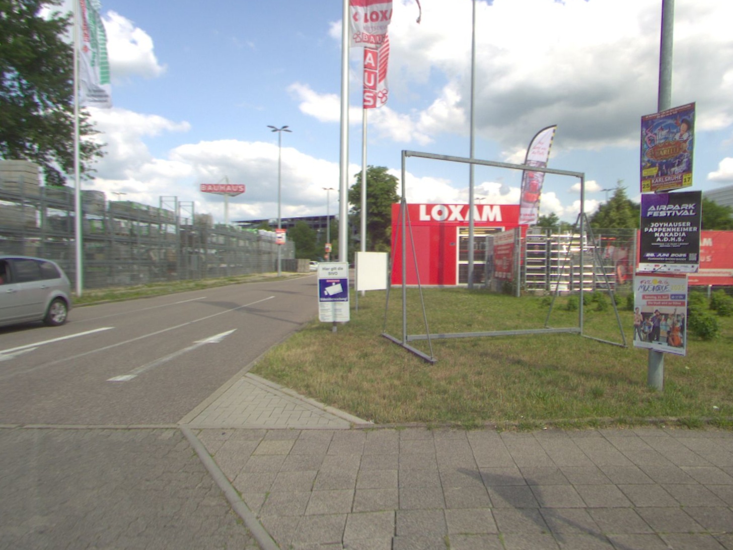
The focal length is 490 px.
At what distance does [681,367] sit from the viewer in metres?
6.29

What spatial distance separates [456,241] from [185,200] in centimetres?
2344

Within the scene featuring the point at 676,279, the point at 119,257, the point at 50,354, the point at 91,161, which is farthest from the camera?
the point at 91,161

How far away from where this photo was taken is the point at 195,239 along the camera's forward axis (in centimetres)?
3566

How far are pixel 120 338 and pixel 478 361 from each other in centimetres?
659

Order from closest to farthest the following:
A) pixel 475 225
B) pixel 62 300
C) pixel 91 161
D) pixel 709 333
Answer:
pixel 709 333 < pixel 62 300 < pixel 475 225 < pixel 91 161

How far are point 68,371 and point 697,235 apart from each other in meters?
7.66

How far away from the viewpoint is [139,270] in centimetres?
2791

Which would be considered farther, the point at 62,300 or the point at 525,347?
the point at 62,300

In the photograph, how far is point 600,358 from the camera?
6999 mm

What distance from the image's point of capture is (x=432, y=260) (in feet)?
71.3

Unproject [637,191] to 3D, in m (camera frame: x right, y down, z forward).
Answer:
(3.06, -0.90, 5.41)

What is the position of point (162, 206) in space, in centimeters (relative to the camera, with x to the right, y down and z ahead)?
(-1271, -409, 3186)

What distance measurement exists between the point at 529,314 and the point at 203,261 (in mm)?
29079

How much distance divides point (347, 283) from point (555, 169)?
436 cm

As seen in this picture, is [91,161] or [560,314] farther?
[91,161]

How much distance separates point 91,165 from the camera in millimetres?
29225

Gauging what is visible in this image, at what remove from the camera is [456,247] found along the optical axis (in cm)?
2162

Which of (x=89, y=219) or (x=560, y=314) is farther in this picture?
(x=89, y=219)

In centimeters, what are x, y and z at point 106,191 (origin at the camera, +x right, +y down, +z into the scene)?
(-1302, -403, 2577)

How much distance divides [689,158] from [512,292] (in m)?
12.0

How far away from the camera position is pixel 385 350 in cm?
758

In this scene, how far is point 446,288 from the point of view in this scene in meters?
19.6
